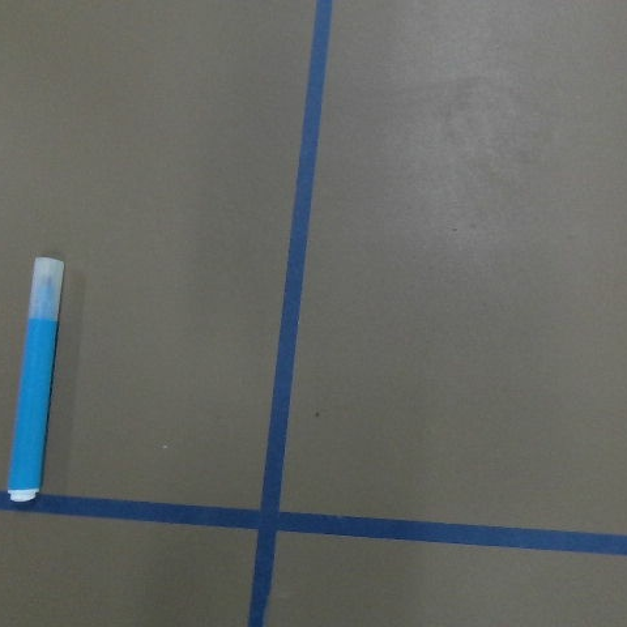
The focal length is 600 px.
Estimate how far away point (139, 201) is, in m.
0.360
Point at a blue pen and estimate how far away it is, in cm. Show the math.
Position in the image: (45, 297)
Endpoints: (23, 500), (48, 257)
Size in pixels = sqrt((48 - 23)**2 + (500 - 257)**2) = 244 px
Physical size ~ 13.3 cm
Distance from the camera = focal length * physical size / size in pixels = 600 * 13.3 / 244 = 32.7 cm
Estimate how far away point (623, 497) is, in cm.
31.8
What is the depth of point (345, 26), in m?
0.376
